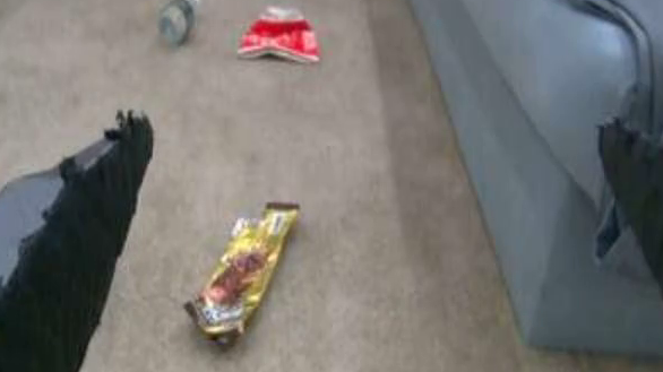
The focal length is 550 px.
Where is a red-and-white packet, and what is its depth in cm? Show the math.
Pixel: (282, 33)
Opposite edges: (247, 31), (316, 37)
Apparent size = sqrt((316 - 247)^2 + (37 - 31)^2) = 69 px
Real size ≈ 14.8 cm
Depth = focal length * real size / apparent size = 550 * 14.8 / 69 = 118.0 cm
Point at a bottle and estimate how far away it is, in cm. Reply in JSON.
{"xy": [180, 14], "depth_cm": 115.7}
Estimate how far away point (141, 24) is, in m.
1.236
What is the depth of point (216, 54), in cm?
115.4
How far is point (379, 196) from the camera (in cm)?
84.9
